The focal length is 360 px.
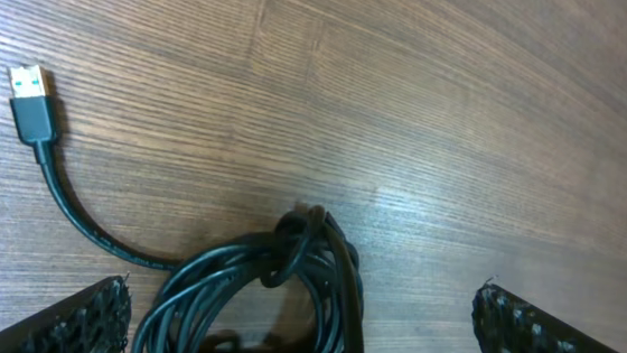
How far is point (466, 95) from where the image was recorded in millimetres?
277

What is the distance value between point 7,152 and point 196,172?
0.079 meters

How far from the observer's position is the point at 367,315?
254mm

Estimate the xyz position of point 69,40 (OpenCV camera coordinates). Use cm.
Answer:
(-10.7, -6.0, 15.6)

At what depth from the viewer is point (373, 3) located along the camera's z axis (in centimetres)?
22.8

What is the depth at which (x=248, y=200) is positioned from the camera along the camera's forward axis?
0.666ft

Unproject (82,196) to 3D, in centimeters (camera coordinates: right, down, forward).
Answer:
(-10.7, 0.9, 16.5)

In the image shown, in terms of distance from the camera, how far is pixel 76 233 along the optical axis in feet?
0.542

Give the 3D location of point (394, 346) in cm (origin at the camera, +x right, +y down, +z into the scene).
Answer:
(6.0, 12.6, 27.0)

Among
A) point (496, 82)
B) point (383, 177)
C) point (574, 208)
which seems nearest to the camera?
point (383, 177)

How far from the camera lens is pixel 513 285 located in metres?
0.332

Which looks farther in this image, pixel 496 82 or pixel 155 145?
pixel 496 82

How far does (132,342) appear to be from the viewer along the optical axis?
169 mm

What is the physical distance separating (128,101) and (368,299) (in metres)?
0.194

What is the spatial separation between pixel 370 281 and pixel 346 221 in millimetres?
49

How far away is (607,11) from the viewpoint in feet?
1.173

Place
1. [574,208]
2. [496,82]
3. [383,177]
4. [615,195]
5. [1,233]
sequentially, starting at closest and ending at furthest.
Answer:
[1,233]
[383,177]
[496,82]
[574,208]
[615,195]

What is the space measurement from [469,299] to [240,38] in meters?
0.269

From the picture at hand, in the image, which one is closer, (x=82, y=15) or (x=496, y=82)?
(x=82, y=15)

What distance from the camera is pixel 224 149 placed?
194mm

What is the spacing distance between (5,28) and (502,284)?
378mm

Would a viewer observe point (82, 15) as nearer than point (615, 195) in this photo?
Yes

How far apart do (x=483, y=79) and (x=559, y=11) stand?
117mm
